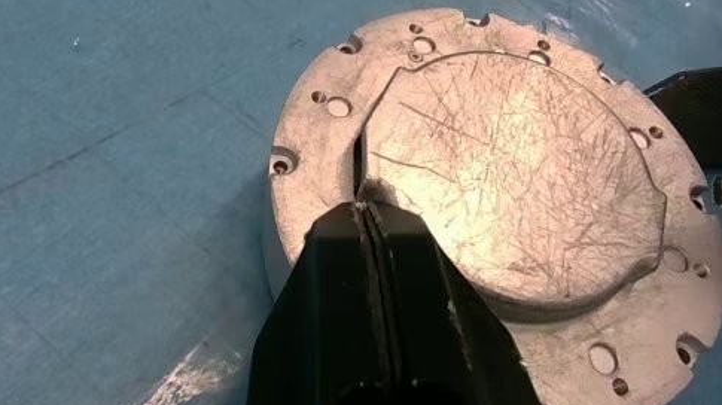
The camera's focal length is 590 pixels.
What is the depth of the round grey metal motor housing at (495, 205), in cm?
10.8
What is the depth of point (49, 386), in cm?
12.2
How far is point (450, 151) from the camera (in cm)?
11.1
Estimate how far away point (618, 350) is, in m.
0.100
